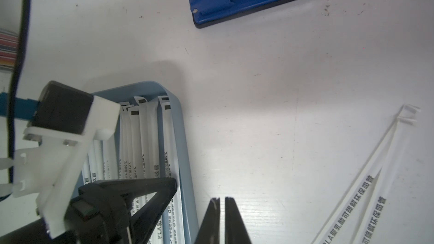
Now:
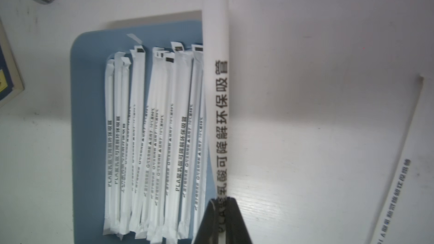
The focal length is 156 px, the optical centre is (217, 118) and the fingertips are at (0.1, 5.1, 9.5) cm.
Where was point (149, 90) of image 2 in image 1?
[119, 144]
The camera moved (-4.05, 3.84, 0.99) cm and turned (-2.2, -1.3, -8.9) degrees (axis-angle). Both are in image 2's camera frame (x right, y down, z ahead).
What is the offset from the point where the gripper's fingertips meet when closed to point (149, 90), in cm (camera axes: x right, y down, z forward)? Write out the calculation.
Same point in image 1: (119, 144)
Lens distortion: small, but non-square pixels can throw off triangulation
Depth by eye ~ 20.4 cm
Right of the camera ~ -8.9 cm
Down from the camera ~ -3.4 cm
From the fingertips = (right, down, depth) - fingertips = (-8.9, -3.4, 20.4) - (0.1, 5.1, 9.5) = (-9.0, -8.5, 10.9) cm
Between the fingers? no
